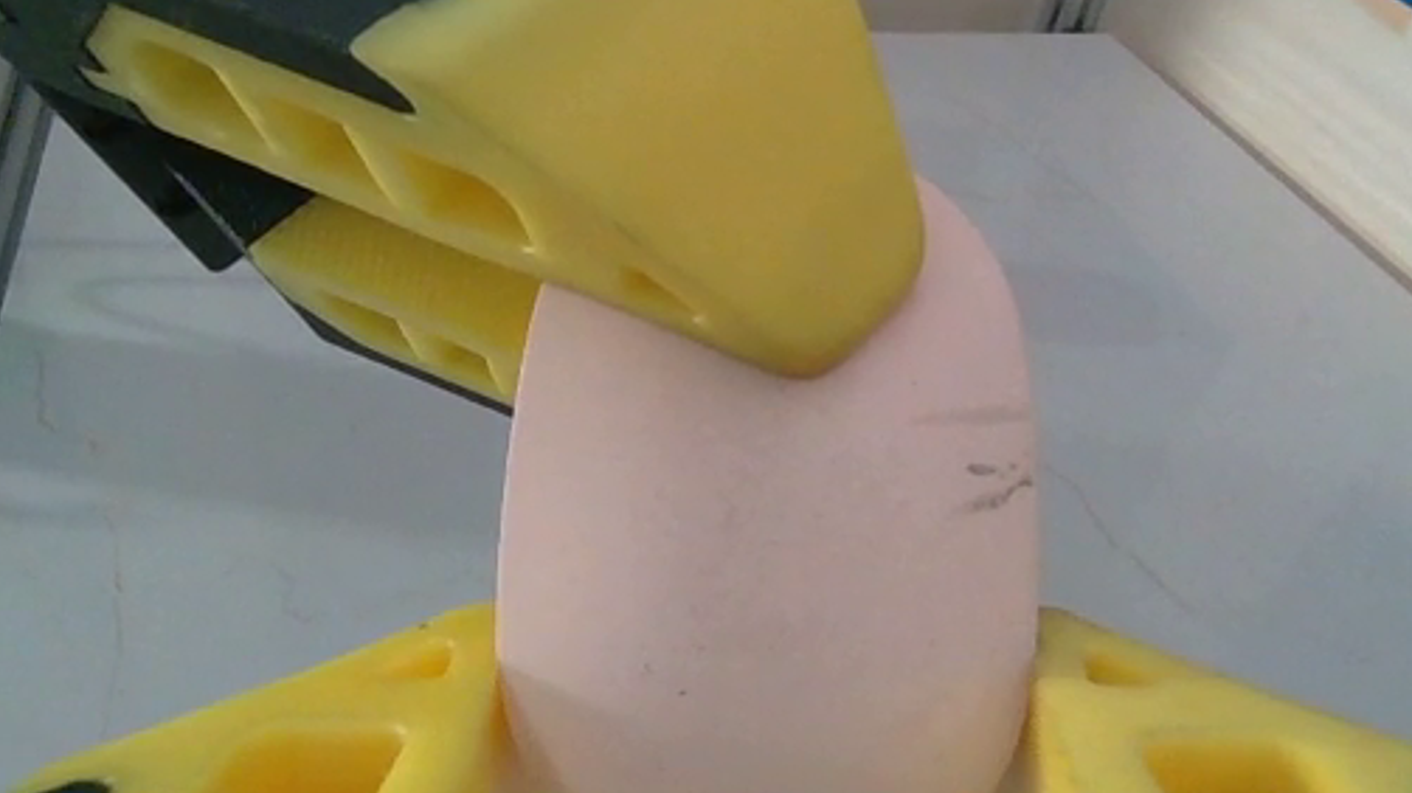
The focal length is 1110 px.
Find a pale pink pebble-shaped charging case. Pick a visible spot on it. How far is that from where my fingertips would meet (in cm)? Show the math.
Where the fingertips would meet: at (769, 667), depth: about 9.4 cm
Pale pink pebble-shaped charging case: at (769, 583), depth: about 7.8 cm
Ahead = object depth - fingertip depth = 7.8 - 9.4 = -1.6 cm
Right of the fingertips: about 0.0 cm
Down from the fingertips: about -1.2 cm
Distance = sqrt(ahead^2 + right^2 + down^2) = sqrt((-1.6)^2 + 0.0^2 + (-1.2)^2) = 2.0 cm
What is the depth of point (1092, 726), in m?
0.07
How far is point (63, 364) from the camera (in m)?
0.42
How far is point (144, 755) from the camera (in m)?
0.07
